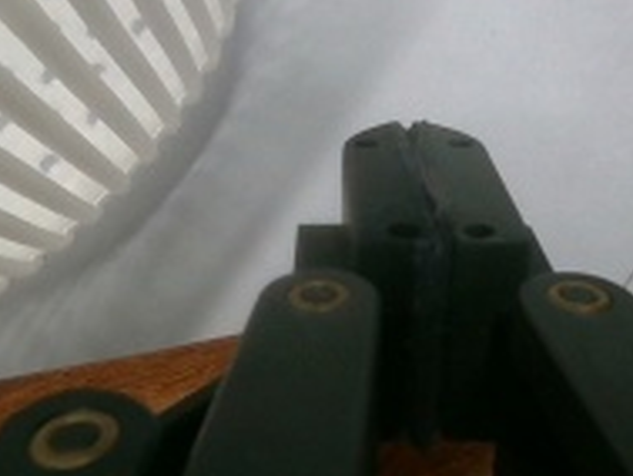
[request] What's the camera's distance to the spot at pixel (601,159)?
[reply] 0.132 m
[request] How far apart are the spot at pixel (601,159) and the spot at pixel (61,62) in real space, point to point?
[reply] 0.094 m
[request] Distance from camera to the spot at pixel (61,62): does it exceed 0.1 m? Reply YES or NO.
[reply] NO
[request] Which is farther out, the spot at pixel (11,340) or the spot at pixel (125,135)?
[reply] the spot at pixel (11,340)
[request] The spot at pixel (246,142) — depth?
[reply] 0.133 m
